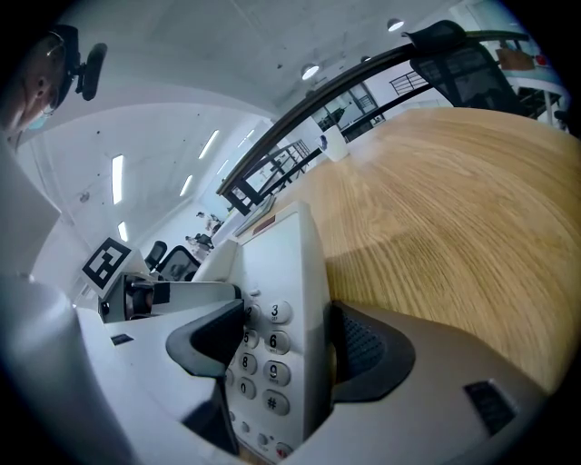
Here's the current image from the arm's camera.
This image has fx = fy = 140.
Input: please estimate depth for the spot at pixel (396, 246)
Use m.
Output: around 0.101m
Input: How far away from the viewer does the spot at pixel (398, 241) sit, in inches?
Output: around 4.0in
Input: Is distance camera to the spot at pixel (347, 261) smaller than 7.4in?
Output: yes
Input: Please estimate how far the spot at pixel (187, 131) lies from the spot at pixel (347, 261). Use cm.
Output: around 465.0cm
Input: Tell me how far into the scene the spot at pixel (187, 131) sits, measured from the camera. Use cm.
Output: around 265.1cm
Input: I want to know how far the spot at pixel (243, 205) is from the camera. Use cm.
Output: around 92.5cm
